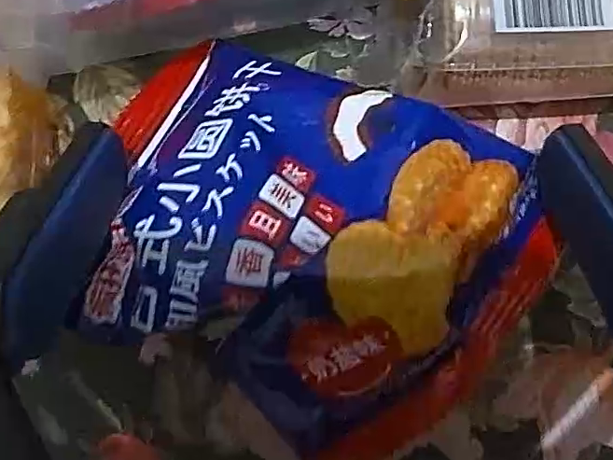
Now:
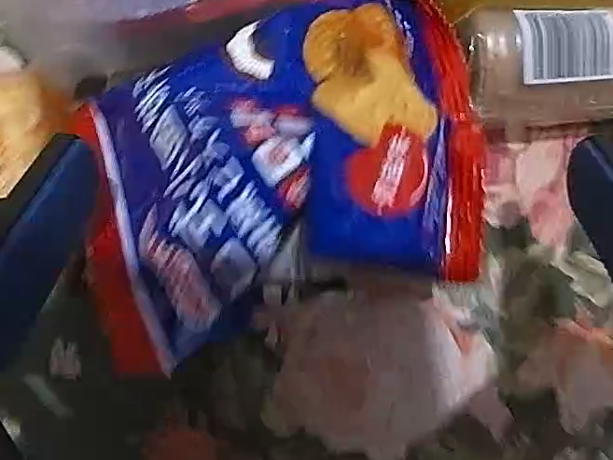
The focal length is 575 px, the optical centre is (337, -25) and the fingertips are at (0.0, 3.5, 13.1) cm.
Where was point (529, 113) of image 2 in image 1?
[515, 81]
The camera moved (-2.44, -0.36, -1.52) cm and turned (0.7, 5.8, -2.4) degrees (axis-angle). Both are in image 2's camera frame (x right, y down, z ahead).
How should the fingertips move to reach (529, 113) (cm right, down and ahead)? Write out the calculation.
Same point in image 1: (515, 81)
Lens distortion: large, but it has little effect on this depth
Corrected for the turn = (515, 81) rotated by (-0.7, -5.8, 2.4) degrees = (449, 92)
Disparity in x = 449 - 529 = -80 px
Pixels from centre = 449 - 337 = 112 px
Depth = (focal length * move right - pixels from centre * move ahead) / disparity = (575 * (-2.44) - 112 * (-1.52)) / (-80) = (-1403 - (-170.24)) / (-80) = -1232.76 / (-80) = 15.4 cm
Right of the camera ≈ 5.5 cm
Down from the camera ≈ 3.9 cm
From the fingertips = (right, down, depth) - fingertips = (5.5, 3.9, 15.4) - (0.0, 3.5, 13.1) = (5.5, 0.4, 2.3) cm
Between the fingers? no
